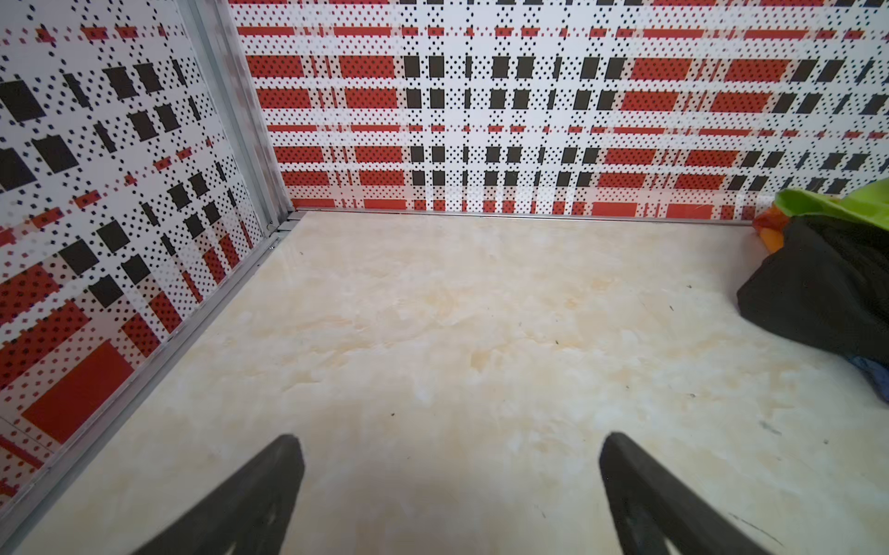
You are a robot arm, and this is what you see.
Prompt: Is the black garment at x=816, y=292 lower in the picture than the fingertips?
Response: no

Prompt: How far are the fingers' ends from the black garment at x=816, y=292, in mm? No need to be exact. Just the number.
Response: 348

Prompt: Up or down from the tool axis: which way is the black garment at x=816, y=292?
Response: down

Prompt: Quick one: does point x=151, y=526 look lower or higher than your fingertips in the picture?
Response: lower

